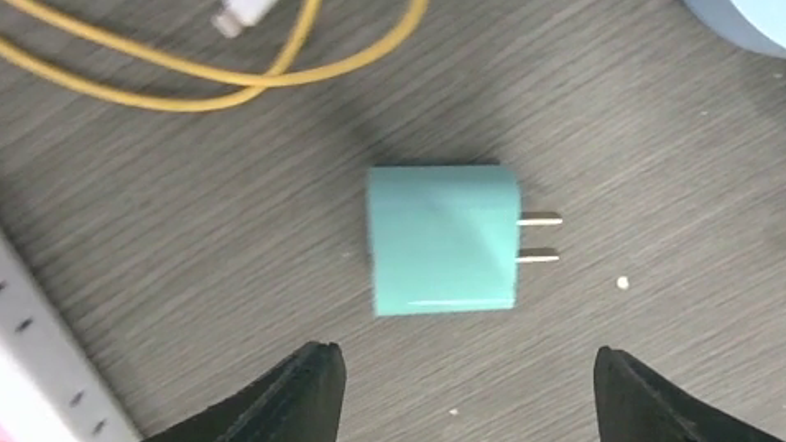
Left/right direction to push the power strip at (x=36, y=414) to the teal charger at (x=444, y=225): right.
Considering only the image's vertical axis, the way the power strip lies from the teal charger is down.
